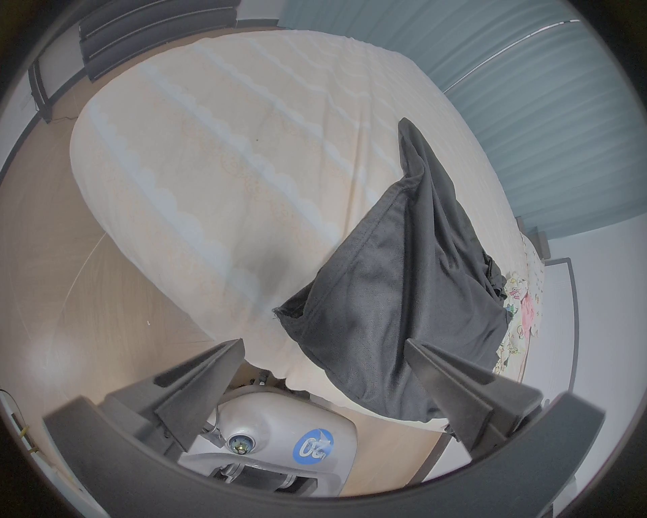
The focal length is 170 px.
**Give me the range from the camera to the surface at (436, 261). No need to be exact.**
I'd estimate 0.21 metres.

**distance from the surface at (236, 140) to the surface at (230, 281)? No need to be exact.**
About 0.12 metres.

**The surface at (230, 281) is how far from the camera? No need to be exact.**
The camera is 0.11 metres from the surface at (230, 281).

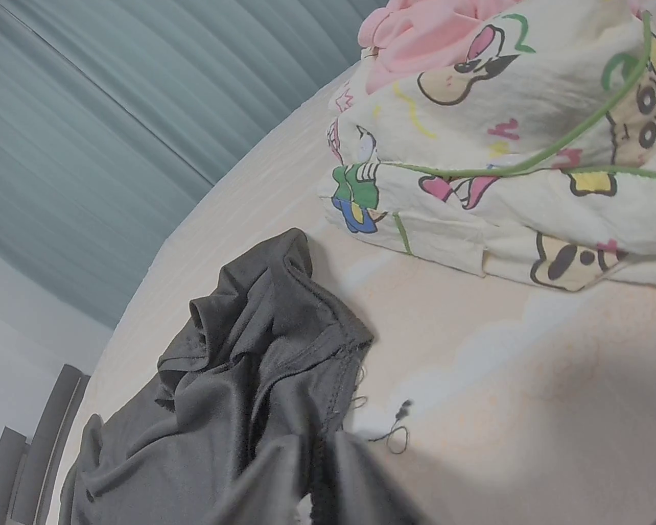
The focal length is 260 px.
**Give me the range from the camera to the surface at (246, 206). No need to be exact.**
I'd estimate 0.41 metres.

**distance from the surface at (425, 88) to the surface at (400, 404)? No need to be exact.**
About 0.12 metres.

**The surface at (425, 88) is how far from the camera? No need to be exact.**
The camera is 0.10 metres from the surface at (425, 88).

